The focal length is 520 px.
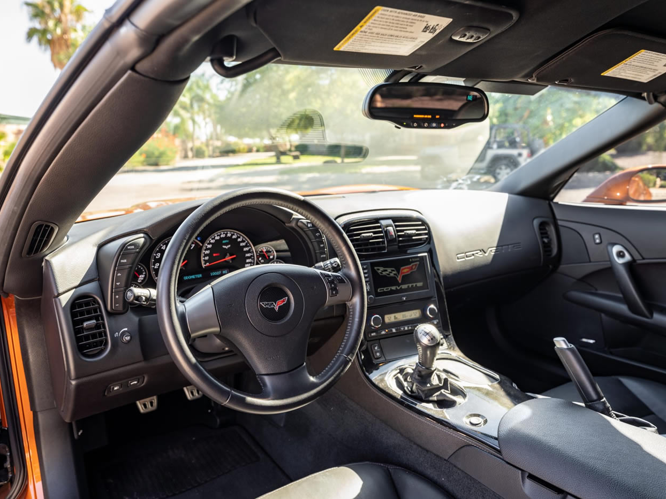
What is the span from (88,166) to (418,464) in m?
1.52

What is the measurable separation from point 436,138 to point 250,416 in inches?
80.2

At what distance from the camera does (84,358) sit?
5.74 feet

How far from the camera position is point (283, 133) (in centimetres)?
300

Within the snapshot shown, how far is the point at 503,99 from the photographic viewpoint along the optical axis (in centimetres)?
255

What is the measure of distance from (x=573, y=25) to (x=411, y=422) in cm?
141

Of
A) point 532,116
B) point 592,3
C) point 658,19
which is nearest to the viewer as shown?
point 592,3

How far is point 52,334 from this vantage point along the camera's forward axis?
5.81ft

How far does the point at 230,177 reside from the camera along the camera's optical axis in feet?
11.7

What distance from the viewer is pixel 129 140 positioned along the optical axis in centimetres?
114

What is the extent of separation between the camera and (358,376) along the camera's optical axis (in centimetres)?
224

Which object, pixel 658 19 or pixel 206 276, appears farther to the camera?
pixel 206 276

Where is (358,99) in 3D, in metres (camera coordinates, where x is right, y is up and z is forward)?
(0.11, 0.63, 2.20)

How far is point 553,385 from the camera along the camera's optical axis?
3.10m

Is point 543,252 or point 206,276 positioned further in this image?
point 543,252

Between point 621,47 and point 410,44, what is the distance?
80cm

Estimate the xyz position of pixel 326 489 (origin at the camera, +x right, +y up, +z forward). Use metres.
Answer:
(-0.02, -0.78, 1.69)

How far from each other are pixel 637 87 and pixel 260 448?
2365mm

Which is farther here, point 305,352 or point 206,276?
point 206,276

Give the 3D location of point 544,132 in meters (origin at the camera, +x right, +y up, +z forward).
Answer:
(1.30, 0.72, 3.23)

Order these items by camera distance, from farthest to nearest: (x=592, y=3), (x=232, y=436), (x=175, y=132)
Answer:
1. (x=175, y=132)
2. (x=232, y=436)
3. (x=592, y=3)

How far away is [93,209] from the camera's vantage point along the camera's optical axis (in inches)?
80.6

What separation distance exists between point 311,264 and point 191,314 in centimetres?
86
